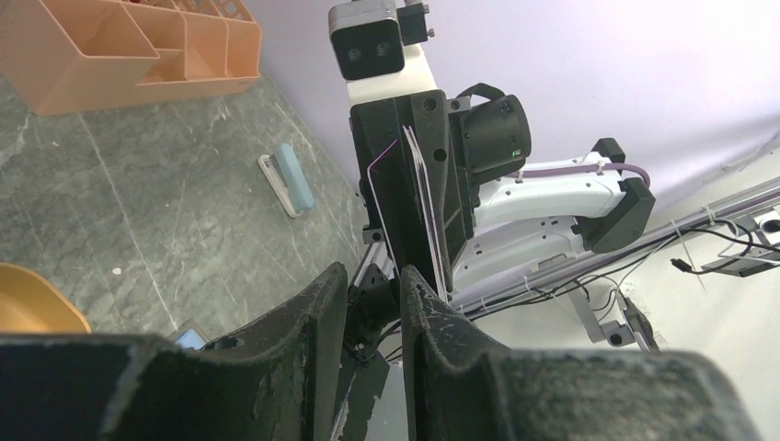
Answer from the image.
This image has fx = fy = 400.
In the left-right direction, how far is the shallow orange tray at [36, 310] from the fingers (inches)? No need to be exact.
For the shallow orange tray at [36, 310]: 10 inches left.
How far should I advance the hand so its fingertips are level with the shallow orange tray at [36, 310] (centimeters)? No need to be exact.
Still 5 centimeters.
